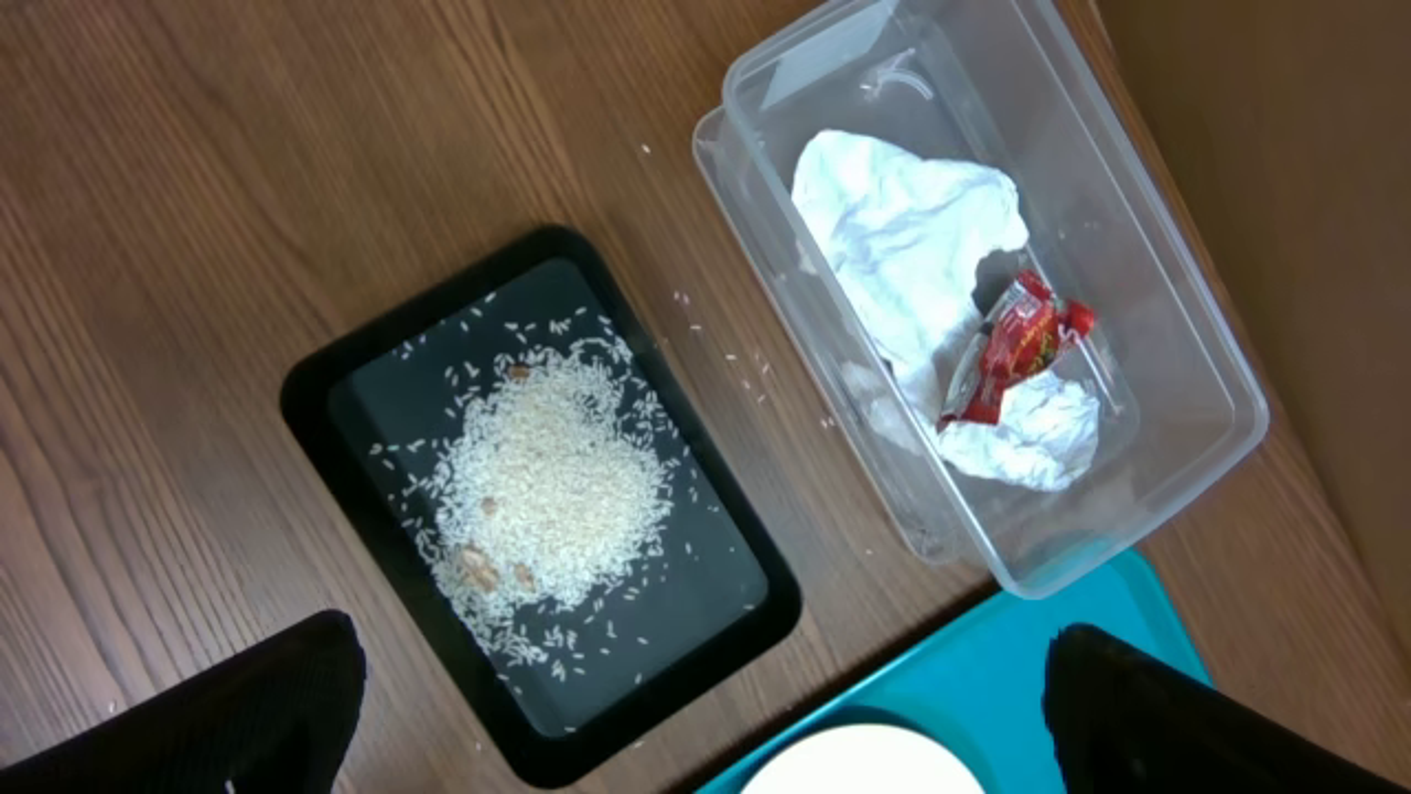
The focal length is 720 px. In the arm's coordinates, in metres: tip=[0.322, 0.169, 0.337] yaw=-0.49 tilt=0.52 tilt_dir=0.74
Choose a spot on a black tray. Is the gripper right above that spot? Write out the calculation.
Black tray: at (713, 609)
Where the gripper would land: (596, 474)
Gap right in the image ≈ 0.072 m
Gap up in the image ≈ -0.083 m
Image right, in the arm's axes = (cos(yaw), sin(yaw)) = (cos(-0.49), sin(-0.49)) = (0.882, -0.471)
Image up, in the arm's axes = (-sin(yaw), cos(yaw)) = (0.471, 0.882)
Move = gap right · image right + gap up · image up = 0.072 · (0.882, -0.471) + (-0.083) · (0.471, 0.882) = (0.024, -0.107) m
New position = tip + move = (0.322, 0.169) + (0.024, -0.107) = (0.346, 0.062) m
Length of the move = √(0.024² + (-0.107)²) = 0.110 m
Lined up (within 0.02 m)? 0.110 ≥ 0.02, so no
